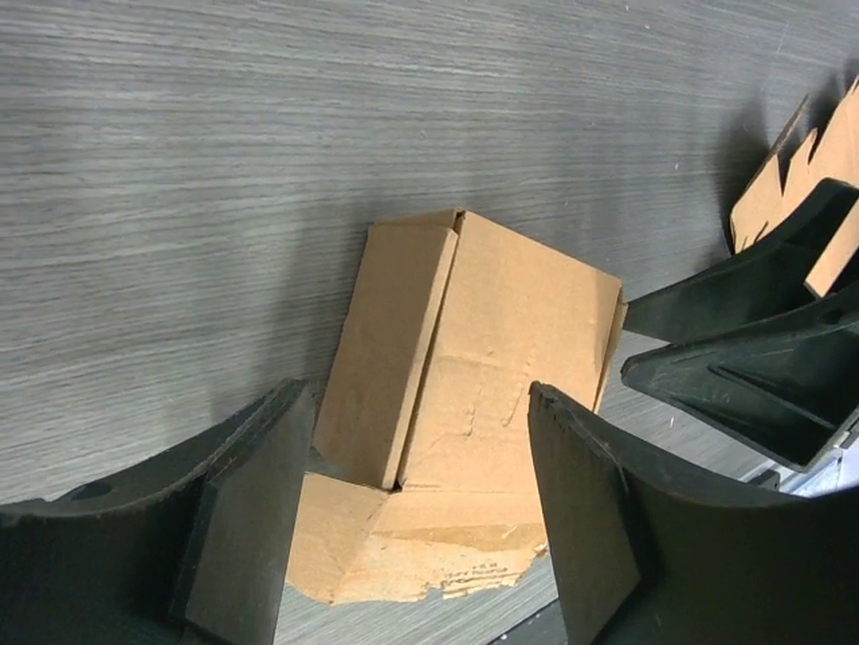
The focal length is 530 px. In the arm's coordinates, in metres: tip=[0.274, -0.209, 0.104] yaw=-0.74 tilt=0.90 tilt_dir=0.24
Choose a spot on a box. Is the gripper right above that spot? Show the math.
Box: pixel (470, 376)
Spot straight below the gripper: (296, 339)
Gap right in the image ≈ 0.043 m
Gap up in the image ≈ -0.009 m
Image right, in the arm's axes = (cos(yaw), sin(yaw)) = (cos(-0.74), sin(-0.74)) = (0.738, -0.674)
Image up, in the arm's axes = (-sin(yaw), cos(yaw)) = (0.674, 0.738)
Move = gap right · image right + gap up · image up = 0.043 · (0.738, -0.674) + (-0.009) · (0.674, 0.738) = (0.026, -0.036) m
Target = tip + move = (0.274, -0.209) + (0.026, -0.036) = (0.300, -0.245) m
Distance to move = √(0.026² + (-0.036)²) = 0.044 m
Lined up (within 0.02 m)? 0.044 ≥ 0.02, so no
